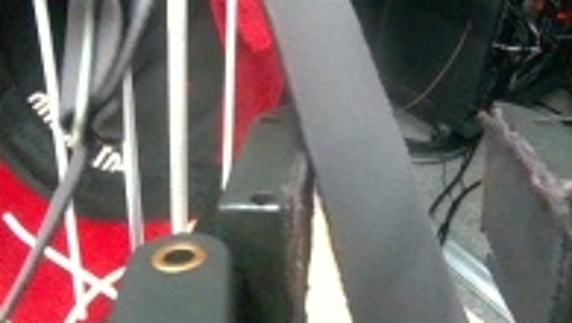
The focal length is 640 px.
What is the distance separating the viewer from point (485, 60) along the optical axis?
5.354 ft

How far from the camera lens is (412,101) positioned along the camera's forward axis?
71.21 inches

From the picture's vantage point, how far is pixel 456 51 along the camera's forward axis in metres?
1.652

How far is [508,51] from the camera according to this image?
5.683ft

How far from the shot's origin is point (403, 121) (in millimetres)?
1893

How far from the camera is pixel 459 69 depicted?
1.681m

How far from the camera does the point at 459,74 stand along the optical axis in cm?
169.1

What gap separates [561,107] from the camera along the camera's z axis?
2.066m
